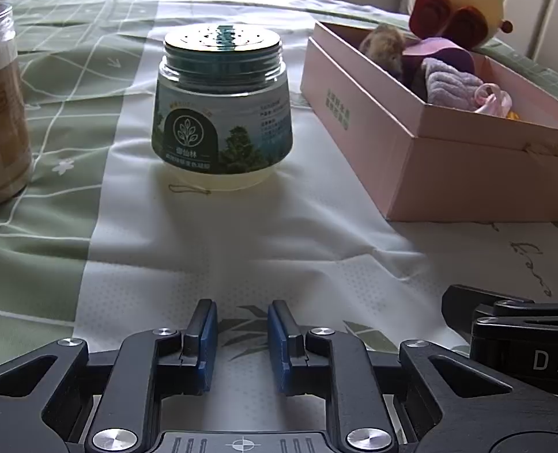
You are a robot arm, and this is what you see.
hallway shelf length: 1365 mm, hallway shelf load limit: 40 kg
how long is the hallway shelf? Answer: 1365 mm
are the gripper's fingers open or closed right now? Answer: open, with a gap between them
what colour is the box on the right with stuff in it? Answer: it's pink.
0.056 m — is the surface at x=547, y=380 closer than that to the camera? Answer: No
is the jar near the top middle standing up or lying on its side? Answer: it's standing upright.
